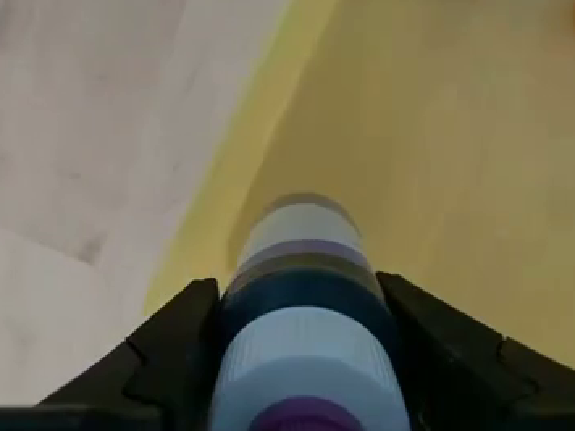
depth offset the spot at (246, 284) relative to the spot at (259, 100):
-4.0 inches
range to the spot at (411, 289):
3.9 inches
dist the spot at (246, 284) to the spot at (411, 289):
1.2 inches
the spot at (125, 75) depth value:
7.5 inches
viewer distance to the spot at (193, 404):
2.8 inches
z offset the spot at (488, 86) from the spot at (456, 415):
4.4 inches
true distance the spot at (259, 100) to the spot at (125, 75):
2.0 inches
